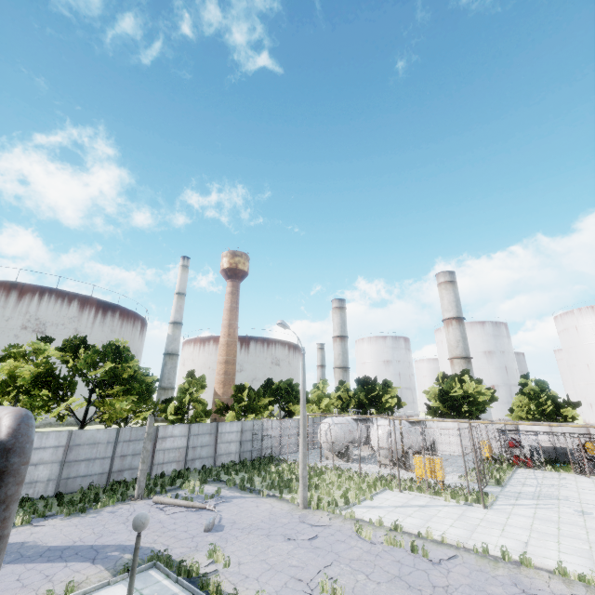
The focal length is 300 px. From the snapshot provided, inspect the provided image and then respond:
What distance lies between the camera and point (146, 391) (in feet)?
84.7

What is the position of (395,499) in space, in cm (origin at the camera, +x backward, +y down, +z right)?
(-1814, 1233, 598)

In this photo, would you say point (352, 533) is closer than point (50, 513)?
Yes

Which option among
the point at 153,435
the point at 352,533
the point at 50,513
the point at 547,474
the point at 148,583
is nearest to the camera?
the point at 148,583

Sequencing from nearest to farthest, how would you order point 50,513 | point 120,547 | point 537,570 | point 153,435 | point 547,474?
point 537,570
point 120,547
point 50,513
point 153,435
point 547,474

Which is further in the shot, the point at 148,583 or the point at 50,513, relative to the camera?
the point at 50,513

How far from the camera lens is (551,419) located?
31.6 meters

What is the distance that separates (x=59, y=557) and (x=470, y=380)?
142ft

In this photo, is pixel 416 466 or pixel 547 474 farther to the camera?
pixel 547 474

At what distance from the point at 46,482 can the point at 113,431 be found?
418 centimetres

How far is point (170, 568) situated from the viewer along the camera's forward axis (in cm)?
1034

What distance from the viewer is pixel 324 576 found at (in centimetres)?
930

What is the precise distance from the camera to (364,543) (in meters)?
12.5

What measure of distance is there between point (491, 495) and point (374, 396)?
24553mm

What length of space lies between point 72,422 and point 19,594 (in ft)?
254

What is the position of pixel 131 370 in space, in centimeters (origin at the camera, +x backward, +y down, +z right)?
(-2239, 549, -1249)

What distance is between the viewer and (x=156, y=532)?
13383mm

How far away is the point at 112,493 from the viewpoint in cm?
1803

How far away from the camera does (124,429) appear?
71.3ft

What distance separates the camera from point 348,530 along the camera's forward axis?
13719 mm

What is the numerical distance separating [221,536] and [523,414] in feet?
115

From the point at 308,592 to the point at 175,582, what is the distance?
14.2 feet

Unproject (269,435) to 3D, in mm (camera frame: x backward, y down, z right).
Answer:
(-29422, 13654, -2804)
